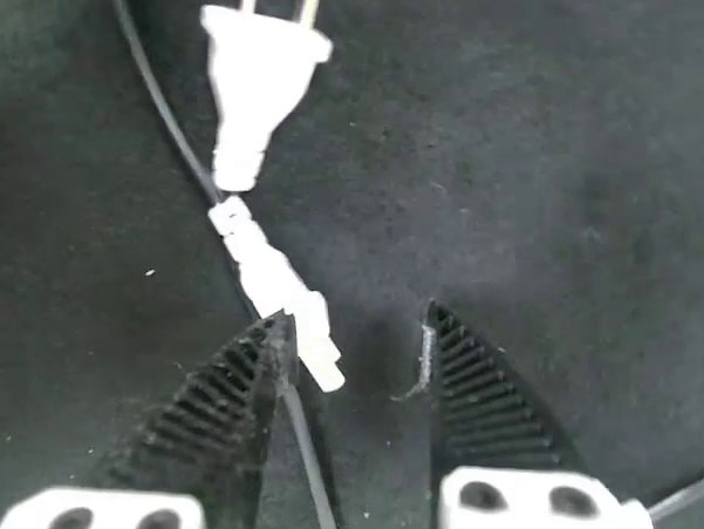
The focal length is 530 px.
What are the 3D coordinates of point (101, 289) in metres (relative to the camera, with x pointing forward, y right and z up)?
(0.141, -0.067, -0.007)

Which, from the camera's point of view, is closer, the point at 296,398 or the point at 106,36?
the point at 106,36

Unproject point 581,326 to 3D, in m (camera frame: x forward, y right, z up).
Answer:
(0.151, 0.064, -0.017)

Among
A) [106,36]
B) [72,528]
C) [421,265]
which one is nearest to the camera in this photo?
[72,528]

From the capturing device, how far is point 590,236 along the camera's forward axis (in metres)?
0.14

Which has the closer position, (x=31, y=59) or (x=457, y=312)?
(x=31, y=59)

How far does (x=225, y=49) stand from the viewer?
117 mm

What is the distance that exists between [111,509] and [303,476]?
104mm

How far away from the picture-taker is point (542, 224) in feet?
0.45

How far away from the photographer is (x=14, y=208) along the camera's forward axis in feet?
0.43

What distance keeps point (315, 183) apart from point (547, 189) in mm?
58

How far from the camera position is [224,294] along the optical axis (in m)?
0.14

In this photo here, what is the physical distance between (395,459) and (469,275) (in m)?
0.07

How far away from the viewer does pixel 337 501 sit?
6.91 inches

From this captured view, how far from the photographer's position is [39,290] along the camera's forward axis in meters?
0.14

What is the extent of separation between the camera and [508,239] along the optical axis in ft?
0.46

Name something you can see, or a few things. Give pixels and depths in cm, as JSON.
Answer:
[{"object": "white two-prong plug", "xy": [258, 68], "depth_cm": 11.2}]
